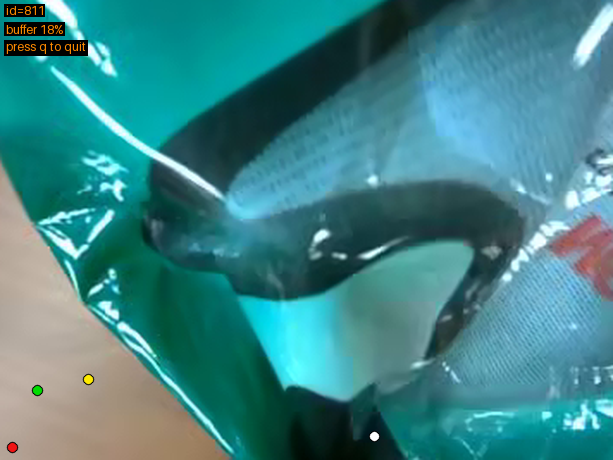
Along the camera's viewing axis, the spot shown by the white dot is 7.7cm out.
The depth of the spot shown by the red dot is 14.0cm.
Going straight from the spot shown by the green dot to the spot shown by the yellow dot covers 1.5cm.
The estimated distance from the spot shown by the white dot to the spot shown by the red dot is 10.7cm.
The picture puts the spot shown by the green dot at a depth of 12.8cm.
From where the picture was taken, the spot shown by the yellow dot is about 12.2cm away.
